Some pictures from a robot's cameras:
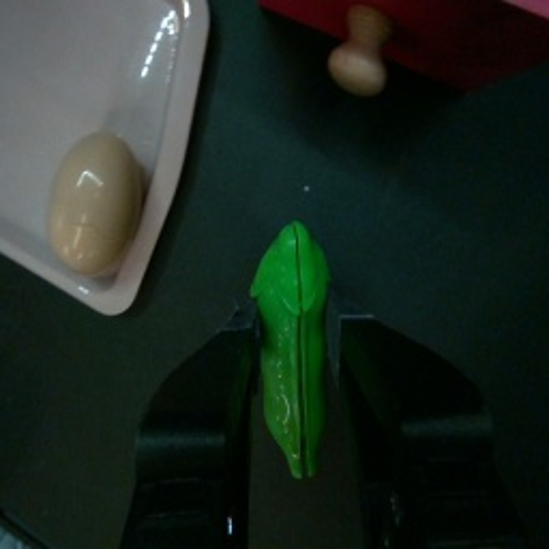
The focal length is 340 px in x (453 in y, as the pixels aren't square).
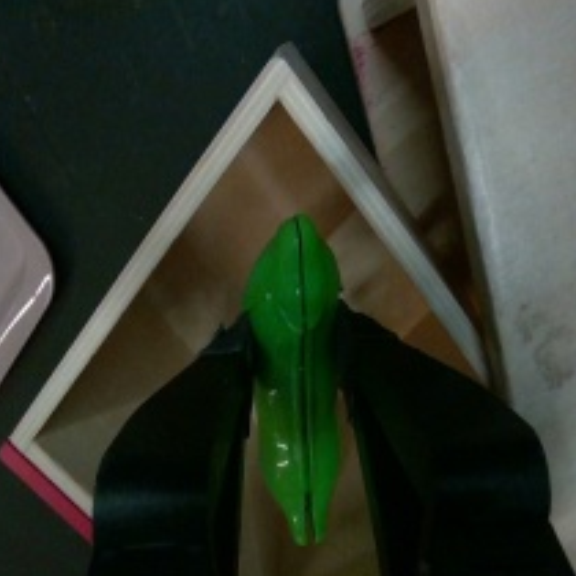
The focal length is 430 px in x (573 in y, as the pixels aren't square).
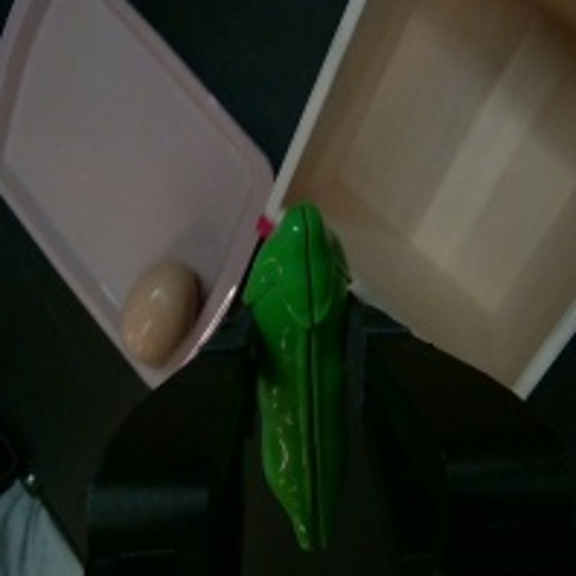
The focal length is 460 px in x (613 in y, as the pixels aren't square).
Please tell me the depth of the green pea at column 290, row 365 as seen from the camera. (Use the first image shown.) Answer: 12.7 cm or so.
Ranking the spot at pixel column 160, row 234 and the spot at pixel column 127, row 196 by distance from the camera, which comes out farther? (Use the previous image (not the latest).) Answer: the spot at pixel column 127, row 196
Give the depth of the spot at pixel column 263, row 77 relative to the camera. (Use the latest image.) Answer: Estimated at 27.6 cm.
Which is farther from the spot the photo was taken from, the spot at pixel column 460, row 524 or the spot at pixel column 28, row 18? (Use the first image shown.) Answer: The spot at pixel column 28, row 18 is deeper.
